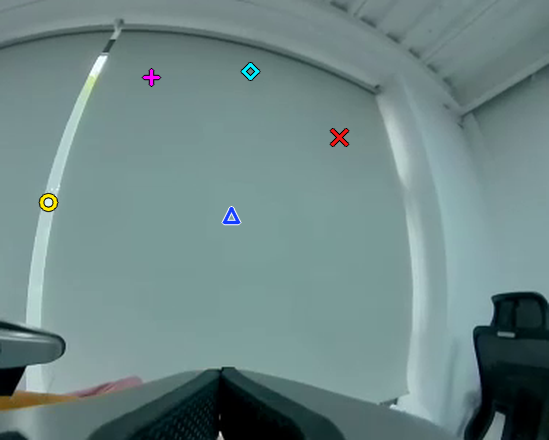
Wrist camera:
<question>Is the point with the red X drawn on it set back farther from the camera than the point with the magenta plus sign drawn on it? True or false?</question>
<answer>true</answer>
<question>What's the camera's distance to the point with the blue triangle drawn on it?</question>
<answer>The distance from the camera to the point with the blue triangle drawn on it is 84.8 centimeters.</answer>
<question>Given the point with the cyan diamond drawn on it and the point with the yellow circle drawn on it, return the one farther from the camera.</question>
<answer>Looking at the point with the cyan diamond drawn on it and the point with the yellow circle drawn on it, the one further back is the point with the cyan diamond drawn on it.</answer>
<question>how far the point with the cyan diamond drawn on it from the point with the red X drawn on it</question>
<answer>distance from the point with the cyan diamond drawn on it to the point with the red X drawn on it is roughly 61.3 centimeters</answer>
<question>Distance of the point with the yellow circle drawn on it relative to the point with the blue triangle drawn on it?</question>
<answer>The straight-line distance between the point with the blue triangle drawn on it and the point with the yellow circle drawn on it is 71.1 centimeters.</answer>
